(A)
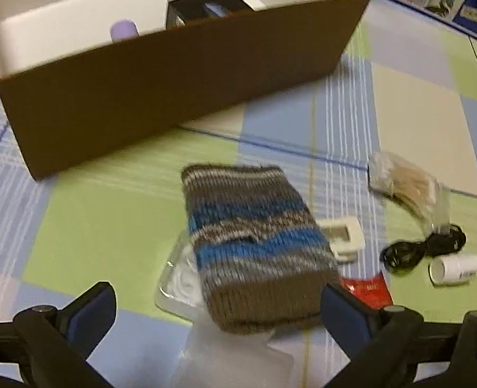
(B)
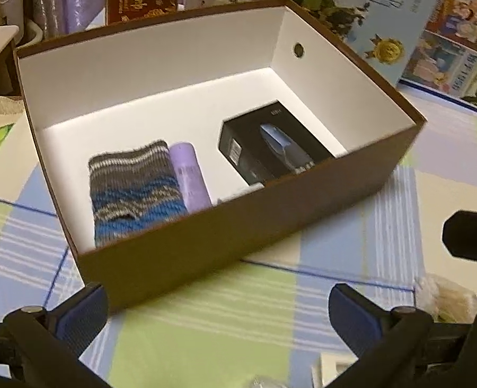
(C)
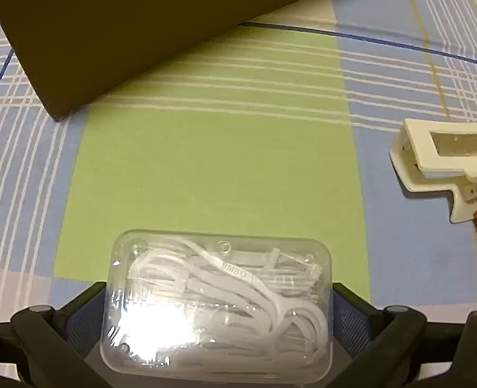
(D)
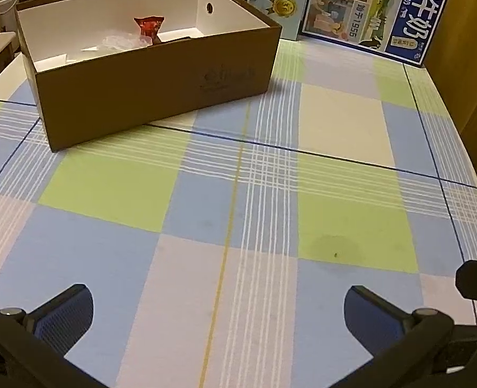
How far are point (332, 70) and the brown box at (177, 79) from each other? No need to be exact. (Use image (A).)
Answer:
0.21 m or so.
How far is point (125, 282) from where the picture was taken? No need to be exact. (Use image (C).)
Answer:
I'd estimate 0.14 m.
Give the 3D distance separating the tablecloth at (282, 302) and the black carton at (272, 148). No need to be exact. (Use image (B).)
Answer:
Roughly 0.15 m.
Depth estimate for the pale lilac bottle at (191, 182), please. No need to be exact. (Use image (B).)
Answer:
Estimated at 0.39 m.
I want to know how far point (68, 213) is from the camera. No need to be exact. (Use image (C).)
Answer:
The camera is 0.18 m from point (68, 213).
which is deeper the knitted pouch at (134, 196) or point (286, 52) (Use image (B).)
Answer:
Point (286, 52) lies farther out.
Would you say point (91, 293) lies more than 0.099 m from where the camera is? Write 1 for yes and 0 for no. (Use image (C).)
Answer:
1
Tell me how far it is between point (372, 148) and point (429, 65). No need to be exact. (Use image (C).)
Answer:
Best guess: 0.09 m.
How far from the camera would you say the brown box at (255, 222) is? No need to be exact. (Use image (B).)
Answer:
It's roughly 0.32 m from the lens.
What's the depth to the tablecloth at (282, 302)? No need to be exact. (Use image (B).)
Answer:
Estimated at 0.35 m.
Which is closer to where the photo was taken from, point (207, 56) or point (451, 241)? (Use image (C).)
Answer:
Should be point (451, 241).
